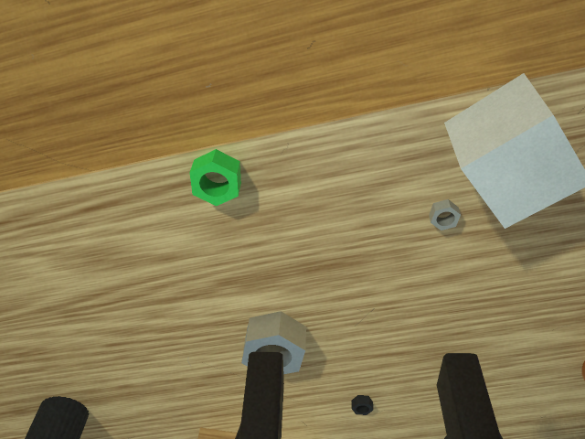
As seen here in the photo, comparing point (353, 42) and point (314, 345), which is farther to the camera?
point (314, 345)

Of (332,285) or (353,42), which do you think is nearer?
(353,42)

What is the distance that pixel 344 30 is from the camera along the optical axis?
0.541 feet

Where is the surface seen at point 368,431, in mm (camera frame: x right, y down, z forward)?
(41, 114, 295)

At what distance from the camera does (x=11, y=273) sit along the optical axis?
0.764 feet

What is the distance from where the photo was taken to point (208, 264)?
225 millimetres

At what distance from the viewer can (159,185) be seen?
0.662ft

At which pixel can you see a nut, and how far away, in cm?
(445, 220), 20.3 cm

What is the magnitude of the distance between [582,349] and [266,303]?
146 mm

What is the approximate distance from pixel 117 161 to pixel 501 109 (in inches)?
5.14

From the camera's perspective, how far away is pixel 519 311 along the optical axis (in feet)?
0.765

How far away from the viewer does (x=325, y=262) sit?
0.221m

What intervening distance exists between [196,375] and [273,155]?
133mm

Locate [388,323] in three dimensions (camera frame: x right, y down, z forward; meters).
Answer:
(0.042, 0.046, 0.242)

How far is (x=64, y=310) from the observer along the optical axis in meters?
0.246

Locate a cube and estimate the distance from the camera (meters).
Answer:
[515, 152], 0.154 meters

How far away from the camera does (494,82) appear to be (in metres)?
0.172

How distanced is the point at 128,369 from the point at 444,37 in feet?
0.682

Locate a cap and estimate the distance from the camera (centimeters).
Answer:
(58, 419), 27.7 centimeters
